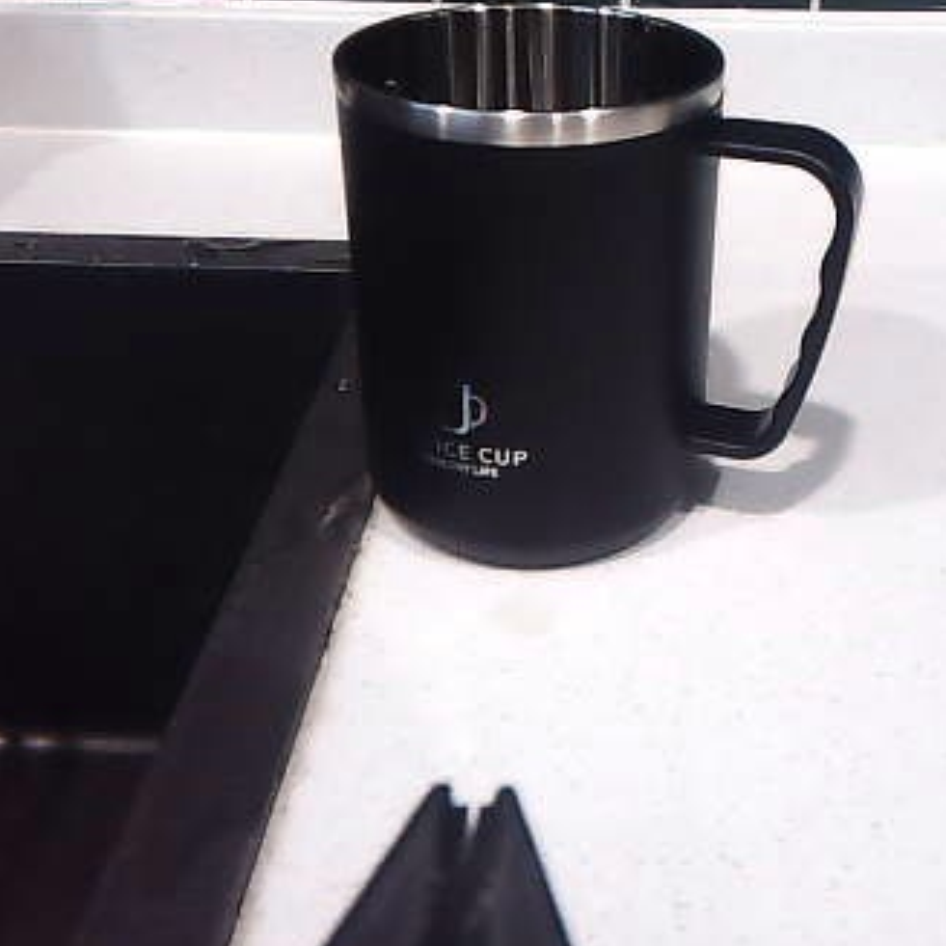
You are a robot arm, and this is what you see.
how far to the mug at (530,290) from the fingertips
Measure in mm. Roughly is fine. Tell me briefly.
173 millimeters.

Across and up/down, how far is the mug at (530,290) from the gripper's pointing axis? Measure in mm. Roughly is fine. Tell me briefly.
Go 10 millimeters to the left and 49 millimeters down.

